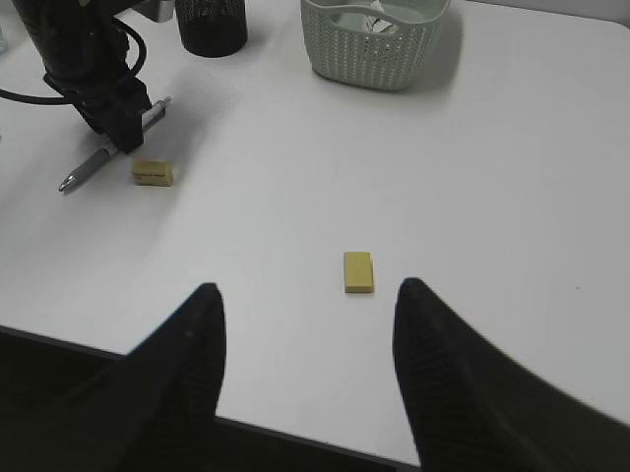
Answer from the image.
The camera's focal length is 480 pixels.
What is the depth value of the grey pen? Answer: Looking through the camera, the grey pen is about 48.7cm away.
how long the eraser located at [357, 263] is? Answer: End to end, the eraser located at [357, 263] spans about 3.3cm.
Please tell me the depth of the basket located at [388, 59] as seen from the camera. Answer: The distance between the lens and the basket located at [388, 59] is 48.8cm.
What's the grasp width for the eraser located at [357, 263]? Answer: The eraser located at [357, 263] measures 2.2cm across.
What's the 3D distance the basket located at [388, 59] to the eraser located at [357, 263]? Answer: The estimated distance from the eraser located at [357, 263] to the basket located at [388, 59] is 22.6cm.
